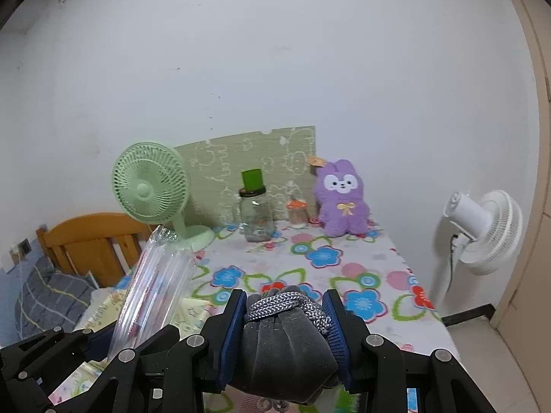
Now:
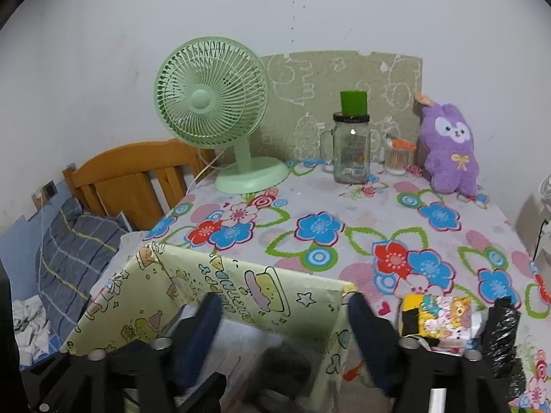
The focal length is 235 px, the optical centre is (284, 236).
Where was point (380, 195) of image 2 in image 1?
[278, 248]
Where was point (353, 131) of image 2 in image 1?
[254, 202]
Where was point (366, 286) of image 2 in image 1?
hidden
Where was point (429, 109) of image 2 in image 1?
[321, 170]
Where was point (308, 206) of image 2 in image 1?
[223, 262]
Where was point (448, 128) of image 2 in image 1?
[334, 183]
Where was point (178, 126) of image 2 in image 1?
[130, 208]
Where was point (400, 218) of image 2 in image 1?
[288, 263]
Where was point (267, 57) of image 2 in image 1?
[194, 143]
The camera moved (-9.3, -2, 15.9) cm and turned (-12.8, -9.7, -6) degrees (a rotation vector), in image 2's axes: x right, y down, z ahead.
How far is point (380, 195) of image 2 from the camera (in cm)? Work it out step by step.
Match in image 1: (278, 248)
Lens distortion: too large to triangulate
Depth ≈ 40.6 cm
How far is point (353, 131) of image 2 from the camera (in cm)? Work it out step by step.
Match in image 1: (254, 202)
Lens distortion: too large to triangulate
Depth ≈ 38.1 cm
